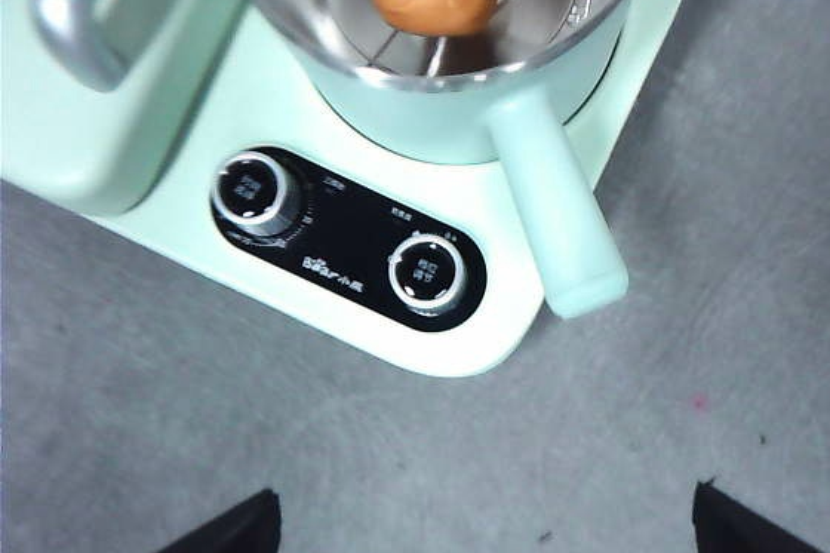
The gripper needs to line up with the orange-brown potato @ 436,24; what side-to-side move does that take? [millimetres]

Left: 18 millimetres.

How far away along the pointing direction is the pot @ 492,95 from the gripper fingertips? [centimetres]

14.7 centimetres.

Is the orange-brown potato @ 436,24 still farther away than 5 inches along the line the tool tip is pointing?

Yep.

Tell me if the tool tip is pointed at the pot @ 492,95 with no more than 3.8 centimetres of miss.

Nope.

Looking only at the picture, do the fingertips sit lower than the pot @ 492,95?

Yep.

